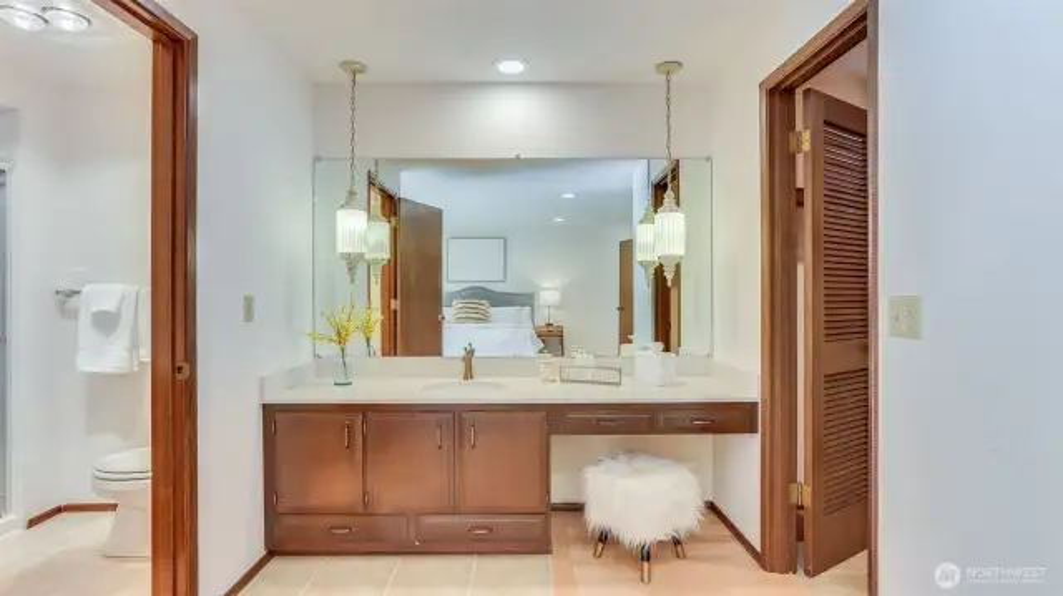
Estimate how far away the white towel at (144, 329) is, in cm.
309.6
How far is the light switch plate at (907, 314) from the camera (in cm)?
154.7
